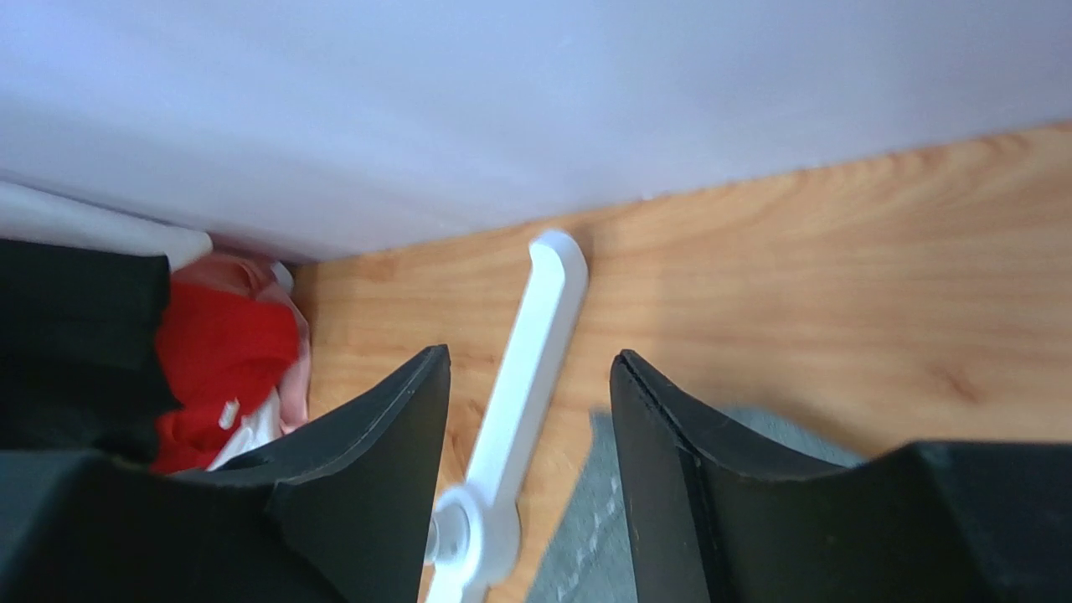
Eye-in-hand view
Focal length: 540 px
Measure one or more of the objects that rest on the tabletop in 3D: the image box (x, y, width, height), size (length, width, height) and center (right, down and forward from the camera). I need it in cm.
1. white plastic bar: [466, 230, 122, 277]; [15.6, 2.8, 2.7]; [-0.3, 3.9, 31.1] cm

